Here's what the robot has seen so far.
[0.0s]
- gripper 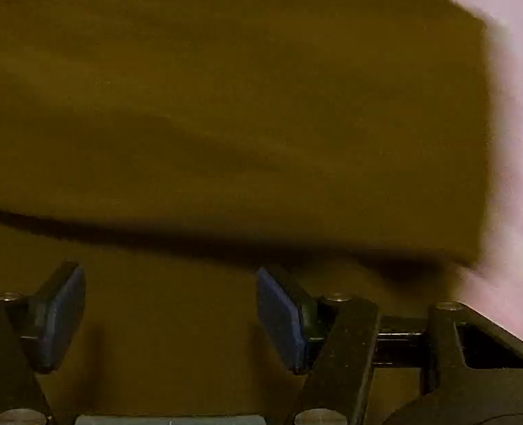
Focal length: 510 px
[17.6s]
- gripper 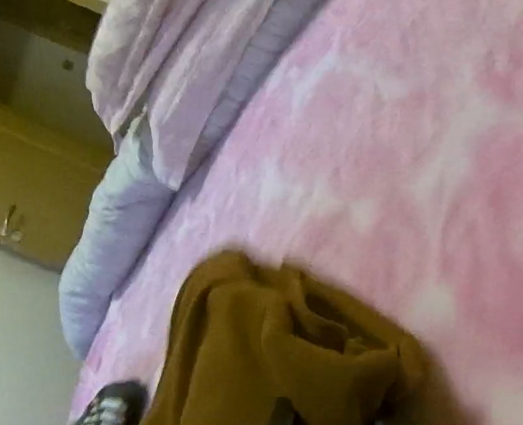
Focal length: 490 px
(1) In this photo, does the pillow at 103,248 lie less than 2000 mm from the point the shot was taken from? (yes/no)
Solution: yes
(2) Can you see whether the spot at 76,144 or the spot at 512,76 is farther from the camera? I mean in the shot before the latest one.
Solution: spot at 512,76
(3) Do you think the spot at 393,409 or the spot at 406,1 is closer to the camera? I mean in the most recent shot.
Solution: spot at 393,409
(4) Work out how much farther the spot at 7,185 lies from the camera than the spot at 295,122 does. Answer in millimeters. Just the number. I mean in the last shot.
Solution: 1702
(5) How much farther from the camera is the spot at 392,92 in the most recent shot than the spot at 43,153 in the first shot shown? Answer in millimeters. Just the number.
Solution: 78
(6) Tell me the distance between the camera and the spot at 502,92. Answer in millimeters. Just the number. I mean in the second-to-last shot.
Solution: 277
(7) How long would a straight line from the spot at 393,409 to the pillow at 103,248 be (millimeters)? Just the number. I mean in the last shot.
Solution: 846
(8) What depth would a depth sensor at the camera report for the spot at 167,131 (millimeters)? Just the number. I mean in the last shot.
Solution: 683
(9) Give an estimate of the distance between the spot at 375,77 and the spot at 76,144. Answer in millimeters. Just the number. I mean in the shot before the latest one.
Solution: 148
